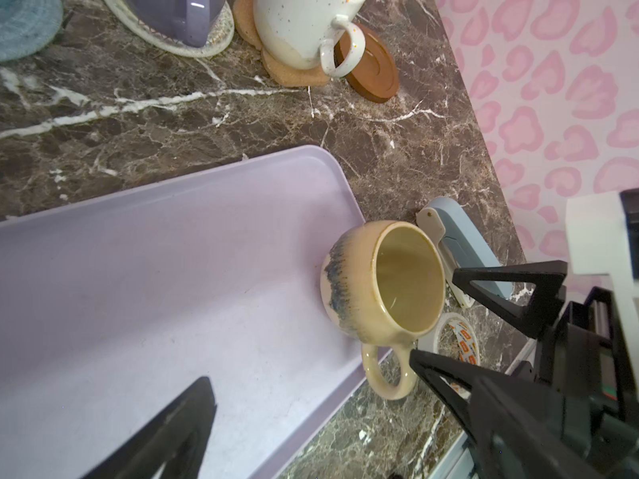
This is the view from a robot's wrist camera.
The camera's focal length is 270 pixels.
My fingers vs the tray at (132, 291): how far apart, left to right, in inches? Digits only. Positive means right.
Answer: -5.5
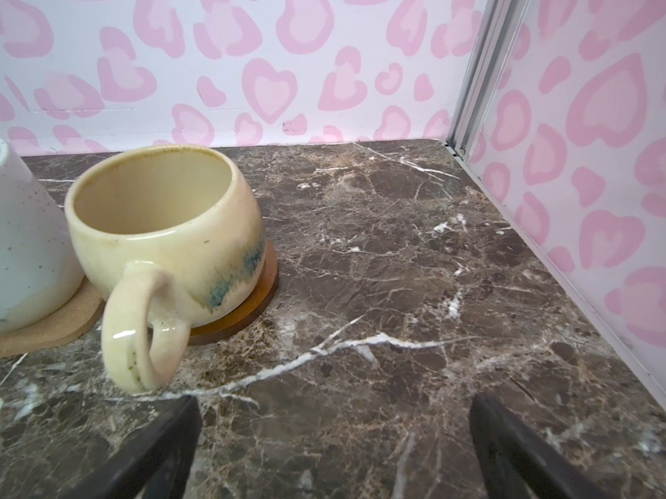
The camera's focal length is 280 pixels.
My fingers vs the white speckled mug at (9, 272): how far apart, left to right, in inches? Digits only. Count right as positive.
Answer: -7.4
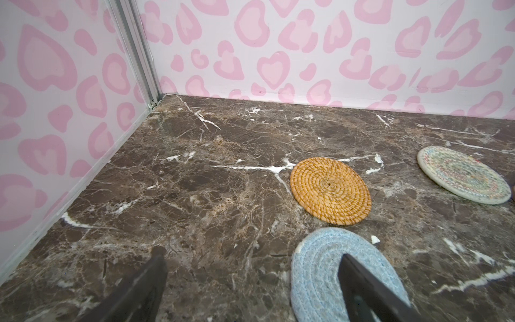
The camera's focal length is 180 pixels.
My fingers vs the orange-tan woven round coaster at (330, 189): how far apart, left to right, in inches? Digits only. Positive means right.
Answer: 4.3
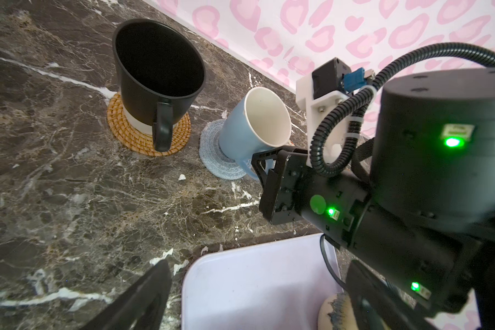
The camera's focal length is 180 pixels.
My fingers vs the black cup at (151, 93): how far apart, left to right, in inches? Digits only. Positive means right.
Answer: -3.8
